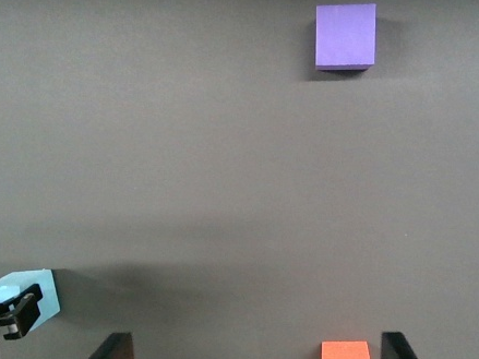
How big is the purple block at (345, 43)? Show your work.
Physical size ≈ 6.6 cm
Endpoints: (345, 4), (345, 69)
Size in pixels = 69 - 4 = 65 px
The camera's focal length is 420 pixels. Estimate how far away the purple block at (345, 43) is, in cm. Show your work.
Depth = focal length × physical size / size in pixels = 420 × 6.6 / 65 = 42.6 cm
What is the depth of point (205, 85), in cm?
52.4
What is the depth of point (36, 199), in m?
0.577
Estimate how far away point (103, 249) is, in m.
0.582
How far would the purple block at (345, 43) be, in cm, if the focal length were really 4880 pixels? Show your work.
Depth = focal length × physical size / size in pixels = 4880 × 6.6 / 65 = 495.5 cm
